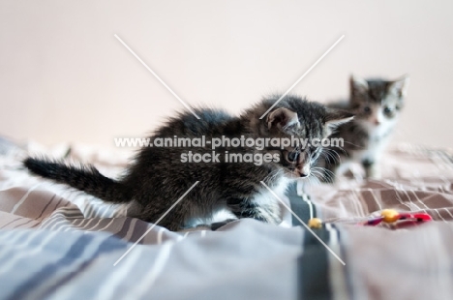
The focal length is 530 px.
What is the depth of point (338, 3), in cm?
74.0
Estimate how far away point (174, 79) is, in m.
0.763
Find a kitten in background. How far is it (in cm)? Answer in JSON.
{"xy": [366, 125], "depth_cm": 59.4}
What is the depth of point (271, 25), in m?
0.750
